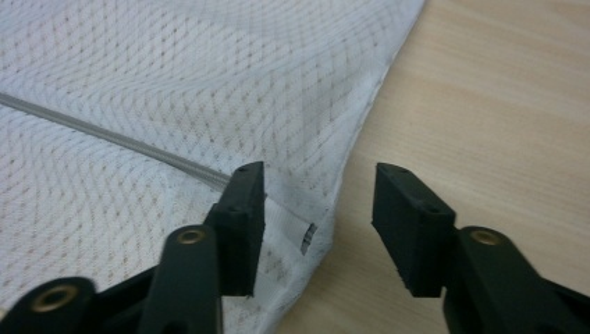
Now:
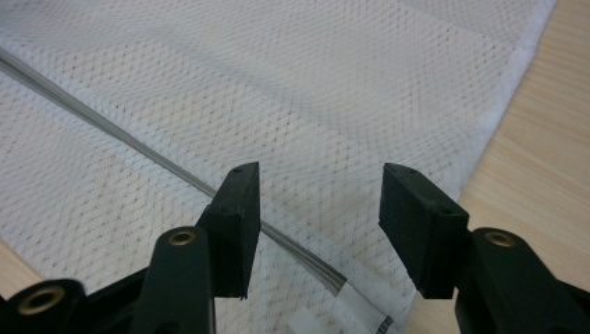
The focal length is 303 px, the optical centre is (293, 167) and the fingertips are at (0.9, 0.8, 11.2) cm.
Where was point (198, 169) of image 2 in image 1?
[74, 107]
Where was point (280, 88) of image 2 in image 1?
out of view
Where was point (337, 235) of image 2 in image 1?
[248, 147]
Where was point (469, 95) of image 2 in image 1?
out of view
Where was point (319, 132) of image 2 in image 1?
[213, 33]
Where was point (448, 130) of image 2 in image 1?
[376, 2]
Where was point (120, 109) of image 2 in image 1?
out of view
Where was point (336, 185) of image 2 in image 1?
[244, 87]
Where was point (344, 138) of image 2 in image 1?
[243, 32]
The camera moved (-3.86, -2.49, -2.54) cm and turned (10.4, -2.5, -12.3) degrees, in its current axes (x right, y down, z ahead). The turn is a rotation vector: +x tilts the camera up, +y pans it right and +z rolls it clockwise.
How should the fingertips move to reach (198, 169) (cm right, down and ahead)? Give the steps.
Match in image 1: (74, 107)
Lens distortion: small
With the camera's turn undone = (74, 107) rotated by (-10.4, 2.5, 12.3) degrees = (111, 122)
Shift in x = 111 - 198 = -87 px
Pixels from centre = 111 - 293 = -182 px
Depth = (focal length · move right - pixels from centre · move ahead) / shift = (303 · (-3.86) - (-182) · (-2.54)) / (-87) = (-1169.58 - 462.28) / (-87) = -1631.86 / (-87) = 18.8 cm
Right of the camera = (x - centre x) · depth / focal length = (198 - 293) · 18.8 / 303 = -5.9 cm
Down from the camera = (y - centre y) · depth / focal length = (169 - 167) · 18.8 / 303 = 0.1 cm
From the fingertips = (right, down, depth) - fingertips = (-5.9, 0.1, 18.8) - (0.9, 0.8, 11.2) = (-6.8, -0.7, 7.6) cm
Would closing now pinch that exact spot? no
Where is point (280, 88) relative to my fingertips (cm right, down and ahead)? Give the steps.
Match in image 1: out of view, so can't triangulate
Depth ≈ 21.5 cm
Right of the camera = (x - centre x) · depth / focal length = (280 - 293) · 21.5 / 303 = -0.9 cm
Down from the camera = (y - centre y) · depth / focal length = (88 - 167) · 21.5 / 303 = -5.6 cm
From the fingertips = (right, down, depth) - fingertips = (-0.9, -5.6, 21.5) - (0.9, 0.8, 11.2) = (-1.8, -6.4, 10.3) cm
Would closing now pinch that exact spot? no
